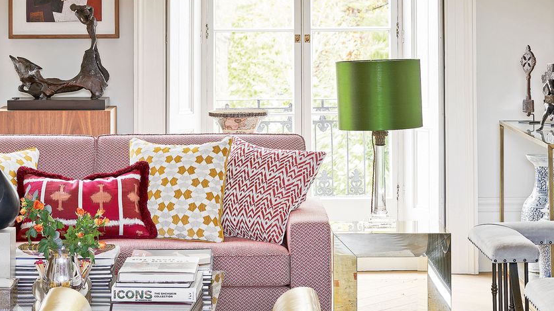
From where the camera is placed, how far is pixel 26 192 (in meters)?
3.75

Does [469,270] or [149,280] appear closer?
[149,280]

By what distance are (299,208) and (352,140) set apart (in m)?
2.08

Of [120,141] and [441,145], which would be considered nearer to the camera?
[120,141]

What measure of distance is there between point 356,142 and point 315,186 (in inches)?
16.2

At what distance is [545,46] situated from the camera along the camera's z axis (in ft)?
17.4

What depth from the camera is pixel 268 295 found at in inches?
143

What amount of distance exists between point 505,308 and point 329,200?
2.59 meters

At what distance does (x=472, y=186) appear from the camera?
5254 millimetres

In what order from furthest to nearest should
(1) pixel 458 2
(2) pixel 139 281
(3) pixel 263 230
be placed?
(1) pixel 458 2
(3) pixel 263 230
(2) pixel 139 281

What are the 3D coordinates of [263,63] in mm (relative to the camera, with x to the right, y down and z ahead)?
(-91, -619, 5872)

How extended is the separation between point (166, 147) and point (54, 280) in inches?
49.7

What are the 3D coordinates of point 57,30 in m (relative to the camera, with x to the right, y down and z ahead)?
(-1.37, -0.78, 5.49)

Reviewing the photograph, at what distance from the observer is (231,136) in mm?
4080

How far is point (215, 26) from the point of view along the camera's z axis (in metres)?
5.86

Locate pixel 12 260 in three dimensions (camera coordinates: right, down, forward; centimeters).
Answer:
(-92, 37, 304)

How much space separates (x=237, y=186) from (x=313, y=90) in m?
2.07

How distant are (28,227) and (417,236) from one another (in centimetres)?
170

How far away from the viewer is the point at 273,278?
362 centimetres

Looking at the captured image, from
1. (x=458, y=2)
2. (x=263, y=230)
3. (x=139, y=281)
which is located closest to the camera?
(x=139, y=281)

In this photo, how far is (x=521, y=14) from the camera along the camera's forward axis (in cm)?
531

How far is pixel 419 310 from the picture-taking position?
4540mm

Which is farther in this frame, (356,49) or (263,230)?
(356,49)
